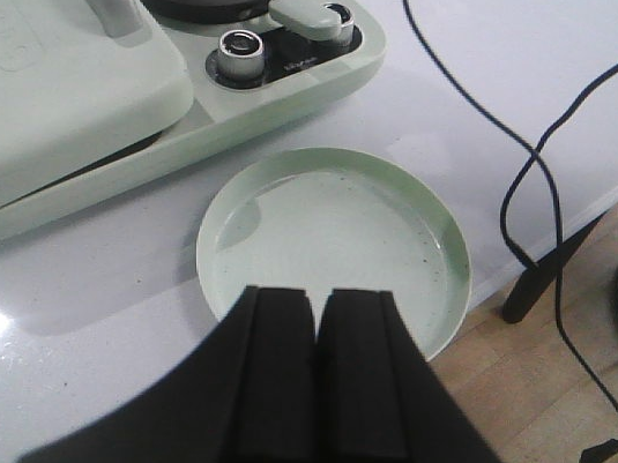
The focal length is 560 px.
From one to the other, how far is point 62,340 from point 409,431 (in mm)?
323

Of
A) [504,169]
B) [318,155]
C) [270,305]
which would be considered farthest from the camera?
[504,169]

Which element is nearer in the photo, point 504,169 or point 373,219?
point 373,219

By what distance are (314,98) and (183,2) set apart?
0.401 feet

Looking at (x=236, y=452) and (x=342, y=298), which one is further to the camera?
(x=342, y=298)

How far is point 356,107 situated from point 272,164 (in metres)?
0.116

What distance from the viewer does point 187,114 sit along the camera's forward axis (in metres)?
0.383

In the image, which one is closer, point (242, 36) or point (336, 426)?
point (336, 426)

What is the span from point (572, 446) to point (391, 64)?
97.2 centimetres

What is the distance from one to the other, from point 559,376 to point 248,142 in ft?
3.455

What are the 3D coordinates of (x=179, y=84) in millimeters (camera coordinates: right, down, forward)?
(-79, -89, 343)

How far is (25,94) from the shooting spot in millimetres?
321

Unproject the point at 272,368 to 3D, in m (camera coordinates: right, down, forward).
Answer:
(-0.006, 0.021, 0.088)

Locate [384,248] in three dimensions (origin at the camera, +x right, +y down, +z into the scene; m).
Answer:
(0.054, 0.012, 0.408)

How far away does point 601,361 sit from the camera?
1269 mm

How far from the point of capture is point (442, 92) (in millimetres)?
516

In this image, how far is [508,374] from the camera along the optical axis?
122.5cm

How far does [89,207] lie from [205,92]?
0.375 feet

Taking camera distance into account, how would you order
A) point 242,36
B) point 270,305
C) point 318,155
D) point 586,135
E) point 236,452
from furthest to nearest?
point 586,135 → point 318,155 → point 242,36 → point 270,305 → point 236,452

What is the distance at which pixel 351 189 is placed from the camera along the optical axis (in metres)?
0.434

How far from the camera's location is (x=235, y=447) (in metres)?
0.072

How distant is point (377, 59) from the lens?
0.445m

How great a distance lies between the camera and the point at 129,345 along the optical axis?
35.4cm
